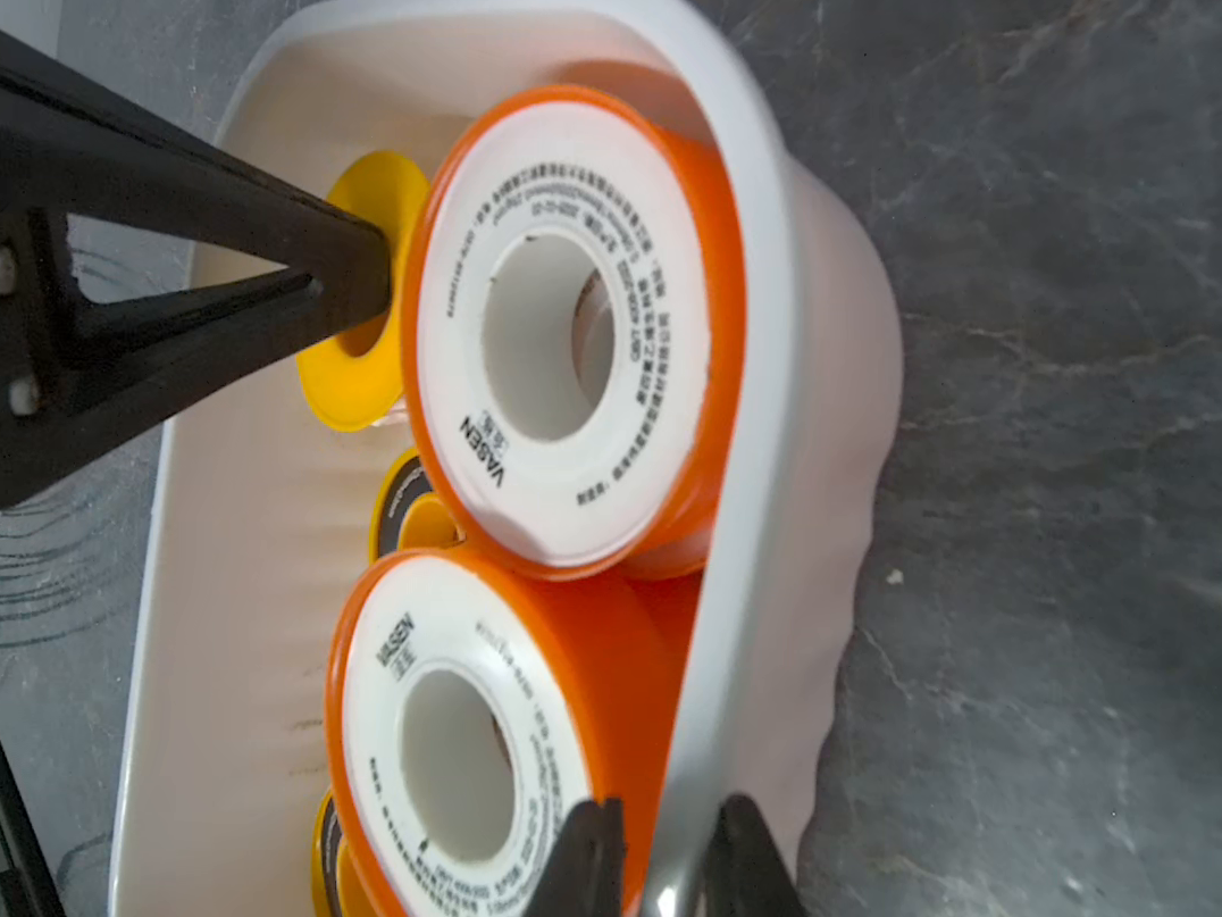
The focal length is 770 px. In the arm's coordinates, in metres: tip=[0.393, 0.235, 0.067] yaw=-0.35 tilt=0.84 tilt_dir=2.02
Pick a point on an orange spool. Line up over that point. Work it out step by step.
Orange spool: at (499, 680)
Where the gripper would land: (864, 718)
Offset right in the picture ≈ -0.038 m
Offset up in the picture ≈ 0.011 m
Picture right, in the arm's axes = (cos(yaw), sin(yaw)) = (cos(-0.35), sin(-0.35)) = (0.939, -0.343)
Picture up, in the arm's axes = (-sin(yaw), cos(yaw)) = (0.343, 0.939)
Move = offset right × picture right + offset up × picture up = -0.038 × (0.939, -0.343) + 0.011 × (0.343, 0.939) = (-0.032, 0.023) m
Goal = tip + move = (0.393, 0.235) + (-0.032, 0.023) = (0.361, 0.258) m
Length of the move = √((-0.032)² + 0.023²) = 0.039 m
Already lined up (within 0.02 m)? 0.039 ≥ 0.02, so no
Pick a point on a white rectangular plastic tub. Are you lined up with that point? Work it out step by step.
White rectangular plastic tub: at (378, 69)
Where the gripper would land: (864, 718)
Offset right in the picture ≈ -0.072 m
Offset up in the picture ≈ 0.114 m
Picture right, in the arm's axes = (cos(yaw), sin(yaw)) = (cos(-0.35), sin(-0.35)) = (0.939, -0.343)
Picture up, in the arm's axes = (-sin(yaw), cos(yaw)) = (0.343, 0.939)
Move = offset right × picture right + offset up × picture up = -0.072 × (0.939, -0.343) + 0.114 × (0.343, 0.939) = (-0.029, 0.132) m
Goal = tip + move = (0.393, 0.235) + (-0.029, 0.132) = (0.364, 0.367) m
Length of the move = √((-0.029)² + 0.132²) = 0.135 m
Lined up (within 0.02 m)? 0.135 ≥ 0.02, so no
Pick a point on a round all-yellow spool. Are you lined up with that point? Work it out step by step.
Round all-yellow spool: at (348, 367)
Where the gripper would land: (864, 718)
Offset right in the picture ≈ -0.096 m
Offset up in the picture ≈ 0.062 m
Picture right, in the arm's axes = (cos(yaw), sin(yaw)) = (cos(-0.35), sin(-0.35)) = (0.939, -0.343)
Picture up, in the arm's axes = (-sin(yaw), cos(yaw)) = (0.343, 0.939)
Move = offset right × picture right + offset up × picture up = -0.096 × (0.939, -0.343) + 0.062 × (0.343, 0.939) = (-0.069, 0.091) m
Goal = tip + move = (0.393, 0.235) + (-0.069, 0.091) = (0.324, 0.326) m
Length of the move = √((-0.069)² + 0.091²) = 0.114 m
Lined up (within 0.02 m)? 0.114 ≥ 0.02, so no
